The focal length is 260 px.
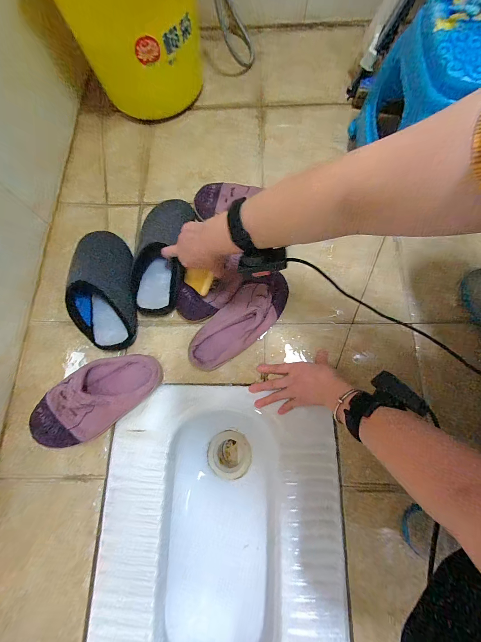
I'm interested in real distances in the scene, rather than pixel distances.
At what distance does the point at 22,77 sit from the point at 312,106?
3.140 feet

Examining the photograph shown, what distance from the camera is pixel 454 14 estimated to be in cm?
38.8

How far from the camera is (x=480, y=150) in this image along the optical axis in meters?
0.158

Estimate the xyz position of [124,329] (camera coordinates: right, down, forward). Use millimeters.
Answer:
(-227, 16, 512)

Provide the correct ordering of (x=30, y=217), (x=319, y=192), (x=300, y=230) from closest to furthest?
(x=319, y=192) → (x=300, y=230) → (x=30, y=217)

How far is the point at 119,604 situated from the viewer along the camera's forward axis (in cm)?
43.7

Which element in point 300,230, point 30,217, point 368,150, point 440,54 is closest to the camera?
point 368,150

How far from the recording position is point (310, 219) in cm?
27.2

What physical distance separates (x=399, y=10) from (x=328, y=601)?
1119 millimetres

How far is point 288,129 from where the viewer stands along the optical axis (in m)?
0.688

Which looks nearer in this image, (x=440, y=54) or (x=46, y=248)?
(x=440, y=54)

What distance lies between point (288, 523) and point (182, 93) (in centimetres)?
100.6

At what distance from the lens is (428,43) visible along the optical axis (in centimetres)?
37.8

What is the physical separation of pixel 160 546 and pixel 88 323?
1.373 feet

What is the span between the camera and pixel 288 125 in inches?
27.10

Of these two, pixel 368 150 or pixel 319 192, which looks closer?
pixel 368 150

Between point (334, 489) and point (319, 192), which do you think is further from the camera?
point (334, 489)

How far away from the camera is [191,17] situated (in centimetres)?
53.6

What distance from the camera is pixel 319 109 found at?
2.306 ft

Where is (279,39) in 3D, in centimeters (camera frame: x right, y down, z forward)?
(10.9, -78.9, 73.6)

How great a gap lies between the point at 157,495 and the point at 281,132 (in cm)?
87.3

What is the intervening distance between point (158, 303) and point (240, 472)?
0.412 metres

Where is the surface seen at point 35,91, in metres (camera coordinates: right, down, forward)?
(-0.700, -0.783, 0.895)
